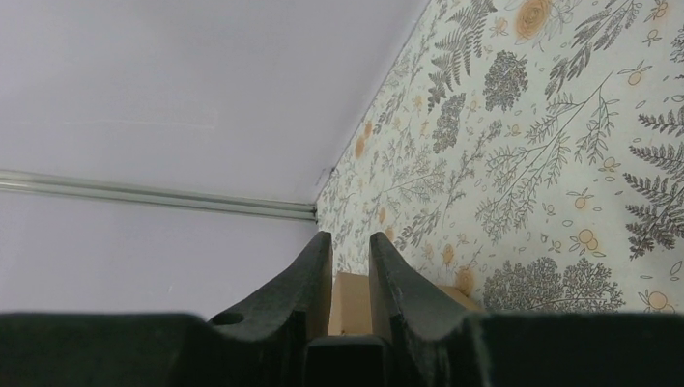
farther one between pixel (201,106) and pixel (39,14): Pixel (201,106)
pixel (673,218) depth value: 230 mm
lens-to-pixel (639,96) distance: 258 mm
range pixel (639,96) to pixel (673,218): 81 mm
